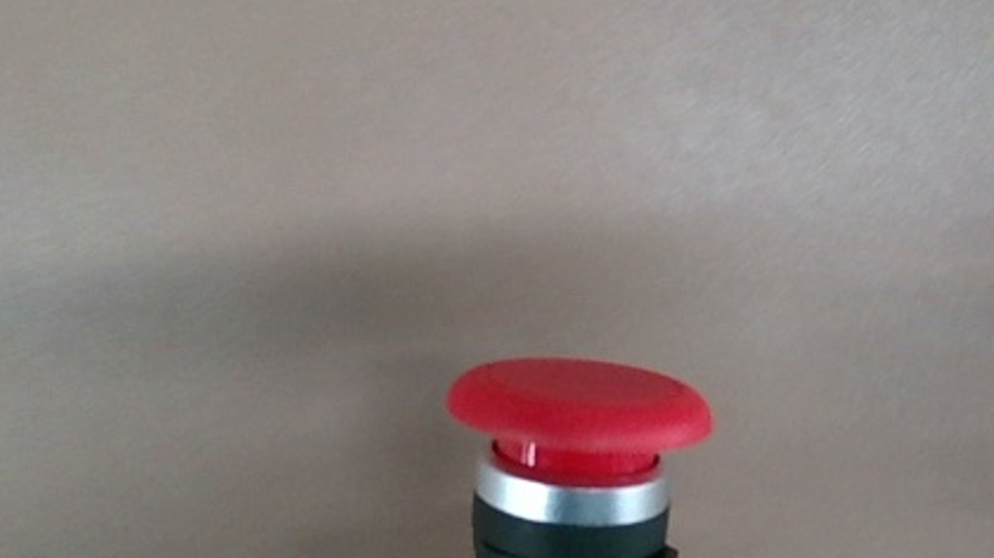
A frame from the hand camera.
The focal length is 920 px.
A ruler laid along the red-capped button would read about 37 mm.
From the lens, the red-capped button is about 124 mm away.
